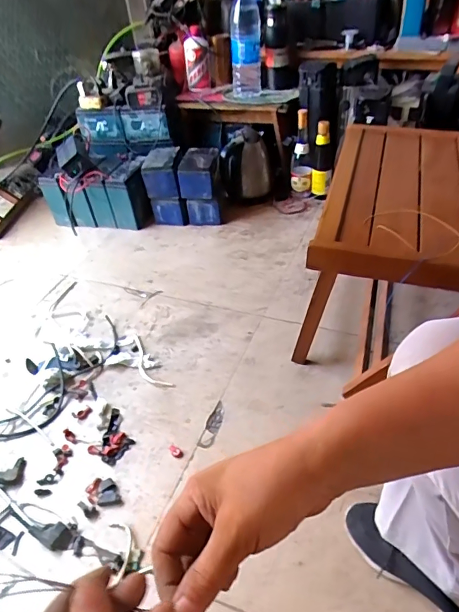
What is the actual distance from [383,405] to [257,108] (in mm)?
1299

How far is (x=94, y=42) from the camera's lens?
151.8 centimetres

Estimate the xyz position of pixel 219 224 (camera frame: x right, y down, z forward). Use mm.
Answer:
(-31, -257, 1409)

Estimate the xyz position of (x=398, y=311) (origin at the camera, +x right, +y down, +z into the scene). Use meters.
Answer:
(0.416, 0.014, 1.079)

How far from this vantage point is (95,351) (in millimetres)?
1037

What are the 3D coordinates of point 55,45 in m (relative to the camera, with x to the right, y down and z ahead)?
(-0.574, -0.861, 1.514)

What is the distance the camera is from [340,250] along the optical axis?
0.673 meters

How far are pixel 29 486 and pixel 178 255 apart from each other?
0.732 metres

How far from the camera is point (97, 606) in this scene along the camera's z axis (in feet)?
0.735

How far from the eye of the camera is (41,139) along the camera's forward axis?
164.0 centimetres

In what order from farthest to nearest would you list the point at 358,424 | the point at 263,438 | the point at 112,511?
1. the point at 263,438
2. the point at 112,511
3. the point at 358,424

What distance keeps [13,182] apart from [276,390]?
136.2 cm

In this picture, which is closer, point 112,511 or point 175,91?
point 112,511

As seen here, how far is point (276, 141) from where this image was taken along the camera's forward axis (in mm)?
1483

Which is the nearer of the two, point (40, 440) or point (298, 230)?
point (40, 440)

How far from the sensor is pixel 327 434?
0.274 m

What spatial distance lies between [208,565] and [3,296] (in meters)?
1.154

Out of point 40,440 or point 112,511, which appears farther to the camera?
point 40,440

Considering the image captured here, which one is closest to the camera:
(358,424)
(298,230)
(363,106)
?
(358,424)

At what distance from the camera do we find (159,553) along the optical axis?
271 millimetres

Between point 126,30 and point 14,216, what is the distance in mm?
745

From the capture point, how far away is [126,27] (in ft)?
5.029

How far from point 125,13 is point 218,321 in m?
1.133
